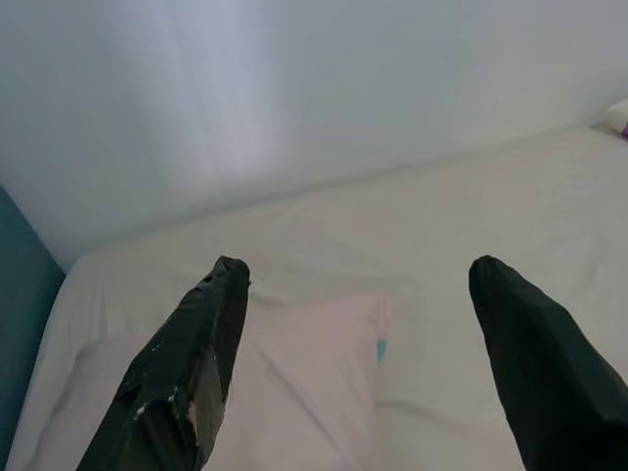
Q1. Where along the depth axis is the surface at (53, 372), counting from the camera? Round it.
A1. 54cm

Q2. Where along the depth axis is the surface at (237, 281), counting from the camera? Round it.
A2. 10cm

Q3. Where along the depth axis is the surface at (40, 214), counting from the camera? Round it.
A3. 72cm

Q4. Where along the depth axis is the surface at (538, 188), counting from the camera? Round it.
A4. 78cm

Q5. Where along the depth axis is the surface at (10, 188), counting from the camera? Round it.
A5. 68cm

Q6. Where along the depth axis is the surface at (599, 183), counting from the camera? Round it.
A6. 78cm

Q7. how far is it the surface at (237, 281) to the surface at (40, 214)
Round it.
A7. 79cm

